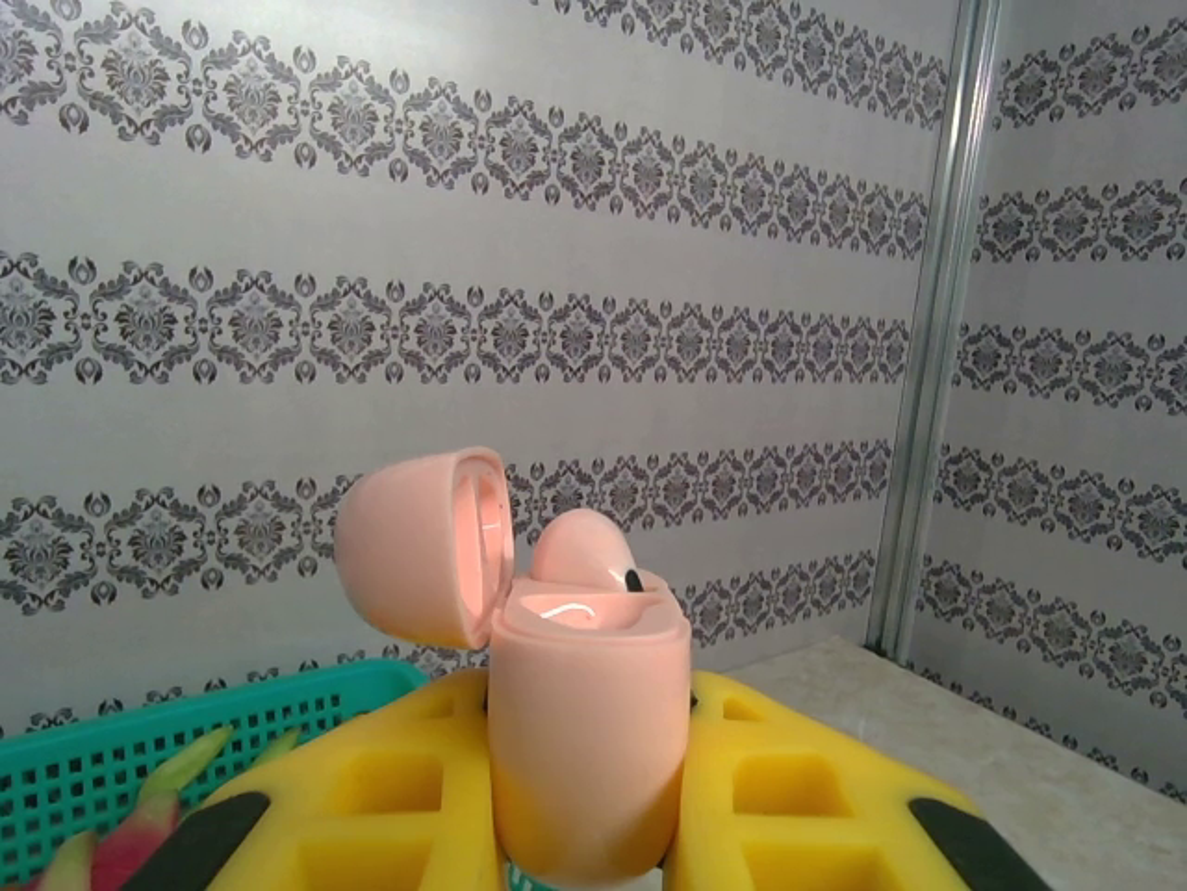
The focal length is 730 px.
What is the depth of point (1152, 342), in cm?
65.4
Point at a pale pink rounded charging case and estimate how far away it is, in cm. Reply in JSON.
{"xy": [590, 658], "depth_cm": 6.5}
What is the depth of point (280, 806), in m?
0.065
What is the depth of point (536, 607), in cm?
7.8
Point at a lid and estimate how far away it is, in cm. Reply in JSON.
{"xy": [421, 533], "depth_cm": 7.6}
